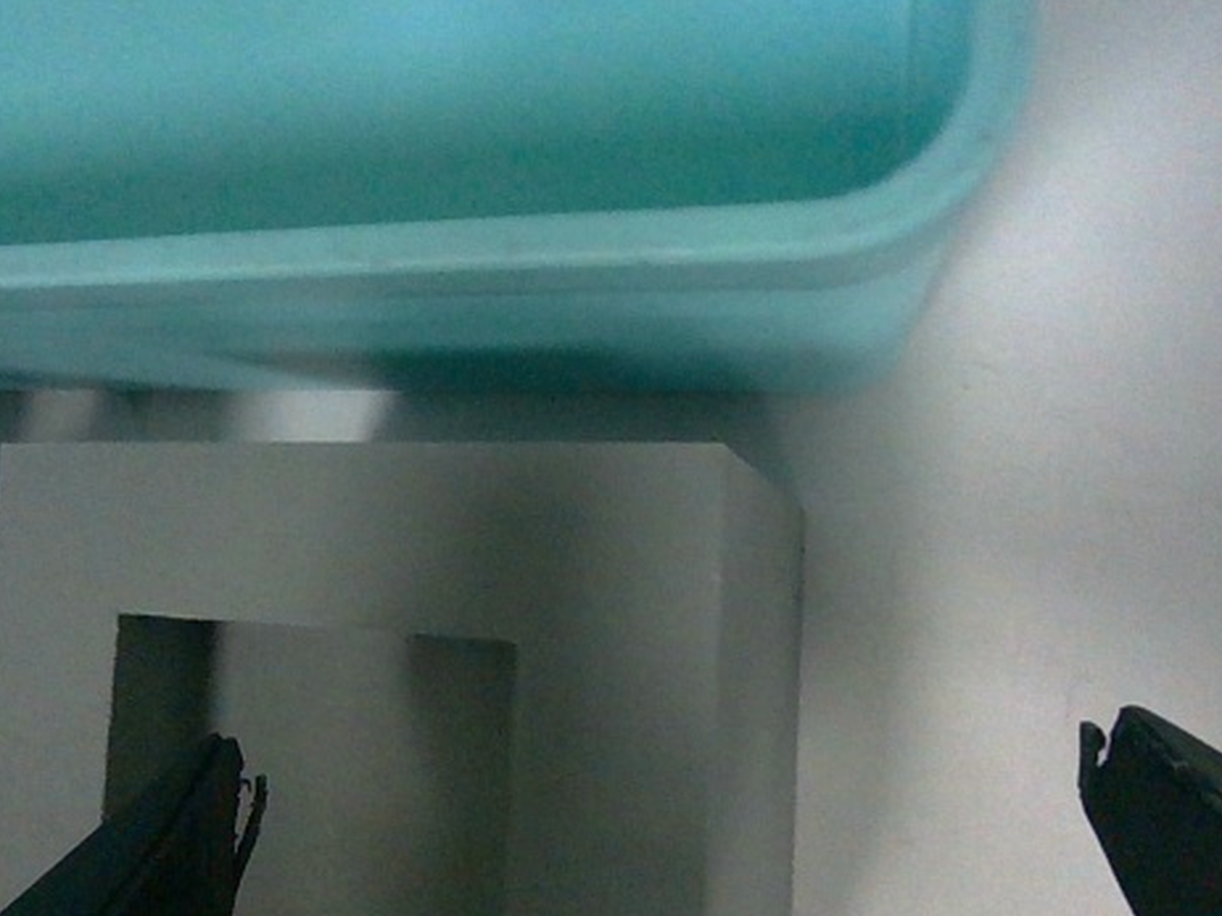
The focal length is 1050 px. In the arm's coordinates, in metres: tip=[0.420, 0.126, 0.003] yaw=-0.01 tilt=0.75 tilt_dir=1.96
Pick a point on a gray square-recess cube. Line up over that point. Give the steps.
Gray square-recess cube: at (423, 912)
Spot straight below the gripper: (635, 741)
Offset right in the picture ≈ -0.029 m
Offset up in the picture ≈ -0.021 m
Picture right, in the arm's axes = (cos(yaw), sin(yaw)) = (cos(-0.01), sin(-0.01)) = (1.000, -0.010)
Picture up, in the arm's axes = (-sin(yaw), cos(yaw)) = (0.010, 1.000)
Move = offset right * picture right + offset up * picture up = -0.029 * (1.000, -0.010) + (-0.021) * (0.010, 1.000) = (-0.029, -0.021) m
Target = tip + move = (0.420, 0.126) + (-0.029, -0.021) = (0.391, 0.105) m
Length of the move = sqrt((-0.029)^2 + (-0.021)^2) = 0.036 m
Lined up before moving (within 0.02 m)? 0.036 >= 0.02, so no
